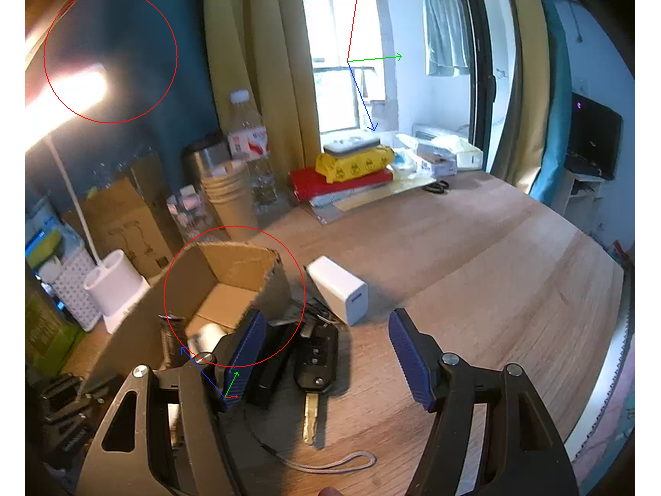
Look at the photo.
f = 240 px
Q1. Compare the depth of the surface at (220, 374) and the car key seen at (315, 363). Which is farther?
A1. Between the surface at (220, 374) and the car key seen at (315, 363), the more distant from the lens is the car key seen at (315, 363).

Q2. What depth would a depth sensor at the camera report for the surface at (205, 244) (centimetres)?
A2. The surface at (205, 244) lies at roughly 24.8 cm from the camera.

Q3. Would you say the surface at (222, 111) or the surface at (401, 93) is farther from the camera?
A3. Ranking the surface at (222, 111) and the surface at (401, 93) by depth, the farther comes out as the surface at (401, 93).

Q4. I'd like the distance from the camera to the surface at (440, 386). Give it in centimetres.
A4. The z-distance from the camera to the surface at (440, 386) is 6.3 cm.

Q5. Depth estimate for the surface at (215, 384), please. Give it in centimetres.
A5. Looking through the camera, the surface at (215, 384) is about 6.4 cm away.

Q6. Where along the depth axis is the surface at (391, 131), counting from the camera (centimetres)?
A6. The camera's distance to the surface at (391, 131) comes out to 205.8 cm.

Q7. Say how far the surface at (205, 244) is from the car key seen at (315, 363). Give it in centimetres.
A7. Between the surface at (205, 244) and the car key seen at (315, 363), the distance is 17.9 cm.

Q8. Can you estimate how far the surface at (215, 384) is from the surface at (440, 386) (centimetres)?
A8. The straight-line distance between the surface at (440, 386) and the surface at (215, 384) is 7.6 cm.

